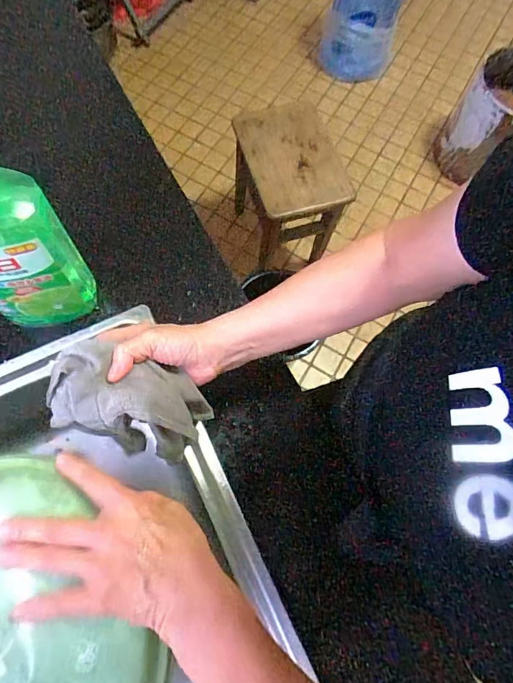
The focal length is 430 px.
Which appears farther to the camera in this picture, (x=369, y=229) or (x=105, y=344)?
(x=369, y=229)

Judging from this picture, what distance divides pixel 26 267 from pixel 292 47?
5.445 ft

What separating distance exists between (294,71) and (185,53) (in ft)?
1.445

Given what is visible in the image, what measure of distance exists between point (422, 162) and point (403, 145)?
9.4cm

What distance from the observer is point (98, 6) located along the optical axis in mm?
1529

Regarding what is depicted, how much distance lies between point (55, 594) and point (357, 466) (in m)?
0.311

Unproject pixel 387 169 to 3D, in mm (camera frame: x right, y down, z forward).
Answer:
(446, -598, 1480)

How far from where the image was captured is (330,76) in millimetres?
1571

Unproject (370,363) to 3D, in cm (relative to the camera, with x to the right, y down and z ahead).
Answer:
(12.3, 2.2, 48.5)

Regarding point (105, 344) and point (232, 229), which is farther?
point (232, 229)

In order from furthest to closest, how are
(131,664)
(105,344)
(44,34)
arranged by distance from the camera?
(44,34) → (105,344) → (131,664)

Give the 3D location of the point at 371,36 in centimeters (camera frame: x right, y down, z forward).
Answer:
(38.6, -103.7, 142.4)

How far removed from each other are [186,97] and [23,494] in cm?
159.9

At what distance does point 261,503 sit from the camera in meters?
0.484

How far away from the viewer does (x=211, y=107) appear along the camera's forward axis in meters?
1.554

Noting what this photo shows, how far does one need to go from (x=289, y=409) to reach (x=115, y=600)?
0.277 m

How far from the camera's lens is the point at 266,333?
393mm

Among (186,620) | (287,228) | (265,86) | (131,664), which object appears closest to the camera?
(186,620)

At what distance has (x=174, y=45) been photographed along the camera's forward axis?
161.9 cm

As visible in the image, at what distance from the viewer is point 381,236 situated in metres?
0.358

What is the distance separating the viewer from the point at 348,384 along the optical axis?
19.87 inches

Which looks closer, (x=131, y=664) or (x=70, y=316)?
(x=131, y=664)

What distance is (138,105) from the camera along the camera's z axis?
1491 millimetres
